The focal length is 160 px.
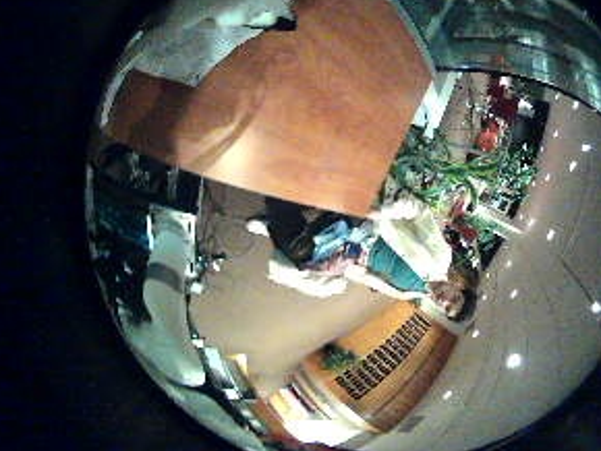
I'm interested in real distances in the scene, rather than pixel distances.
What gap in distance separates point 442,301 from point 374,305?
12.108ft

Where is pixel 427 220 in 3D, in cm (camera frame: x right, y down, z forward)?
(67.1, 0.2, 65.1)

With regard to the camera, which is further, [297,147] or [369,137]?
[369,137]

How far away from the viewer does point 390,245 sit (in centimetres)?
72.6

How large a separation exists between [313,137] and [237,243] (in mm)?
1119

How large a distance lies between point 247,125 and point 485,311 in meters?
6.588

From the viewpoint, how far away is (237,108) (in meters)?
0.230

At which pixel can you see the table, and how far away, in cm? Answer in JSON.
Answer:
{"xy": [309, 108], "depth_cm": 26.2}

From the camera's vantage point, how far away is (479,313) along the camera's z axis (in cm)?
245.2

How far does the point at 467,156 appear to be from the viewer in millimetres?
2002

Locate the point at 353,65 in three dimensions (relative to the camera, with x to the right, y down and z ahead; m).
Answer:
(0.079, -0.349, 0.216)

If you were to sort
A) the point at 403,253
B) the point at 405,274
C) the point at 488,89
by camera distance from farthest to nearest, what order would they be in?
the point at 488,89 → the point at 405,274 → the point at 403,253

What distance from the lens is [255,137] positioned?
269mm

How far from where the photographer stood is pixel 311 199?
0.387m

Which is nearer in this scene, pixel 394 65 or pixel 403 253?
pixel 394 65

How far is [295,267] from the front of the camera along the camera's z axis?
2.346 ft

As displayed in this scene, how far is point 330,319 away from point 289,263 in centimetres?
264.3

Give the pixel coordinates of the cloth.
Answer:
[206, 25]

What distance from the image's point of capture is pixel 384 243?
80.1 cm
